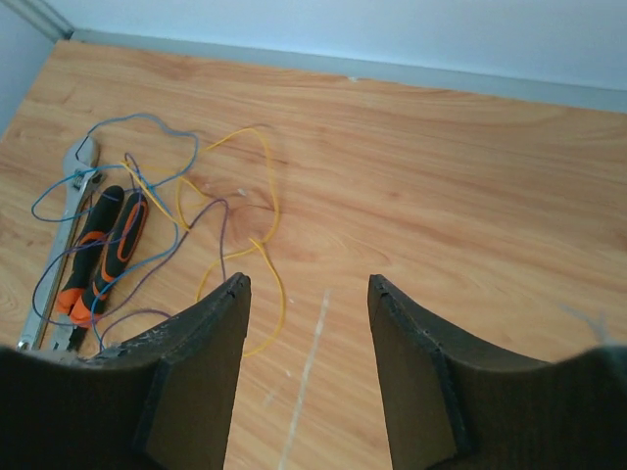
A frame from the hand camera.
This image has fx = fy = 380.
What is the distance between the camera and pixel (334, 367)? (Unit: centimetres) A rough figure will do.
27 centimeters
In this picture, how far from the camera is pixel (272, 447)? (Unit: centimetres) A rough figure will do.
27 centimeters
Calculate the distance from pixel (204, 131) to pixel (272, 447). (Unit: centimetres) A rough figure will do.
29 centimeters
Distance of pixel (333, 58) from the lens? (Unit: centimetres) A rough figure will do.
36 centimeters
